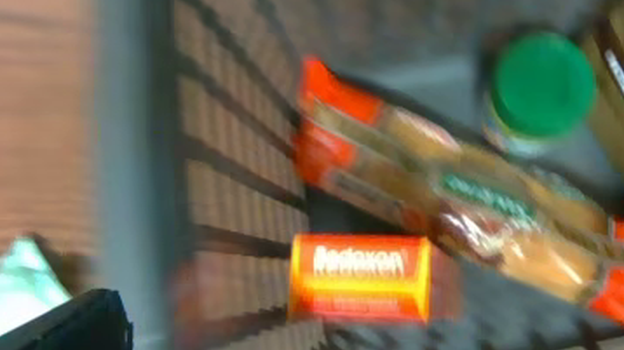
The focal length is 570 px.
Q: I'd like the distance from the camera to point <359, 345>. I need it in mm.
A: I'd say 411 millimetres.
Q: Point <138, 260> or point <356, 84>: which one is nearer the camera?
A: Point <138, 260> is closer.
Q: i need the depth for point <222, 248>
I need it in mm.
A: 229 millimetres from the camera.
